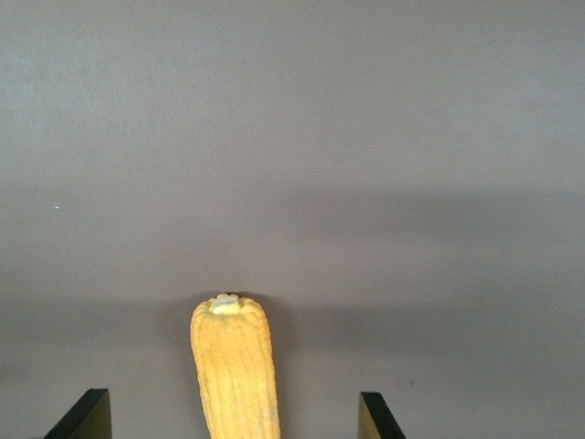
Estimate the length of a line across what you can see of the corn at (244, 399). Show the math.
Physical span: about 4.9 cm
Endpoints: (202, 405), (277, 396)
Span in pixels = sqrt((277 - 202)^2 + (405 - 396)^2) = 76 px
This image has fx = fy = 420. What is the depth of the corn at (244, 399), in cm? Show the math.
Distance from the camera = focal length * physical span / span in pixels = 420 * 4.9 / 76 = 27.1 cm
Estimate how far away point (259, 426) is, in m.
0.270
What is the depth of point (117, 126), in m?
0.266
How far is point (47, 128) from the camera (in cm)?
26.7
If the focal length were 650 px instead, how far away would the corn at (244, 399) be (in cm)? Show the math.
Distance from the camera = focal length * physical span / span in pixels = 650 * 4.9 / 76 = 41.9 cm
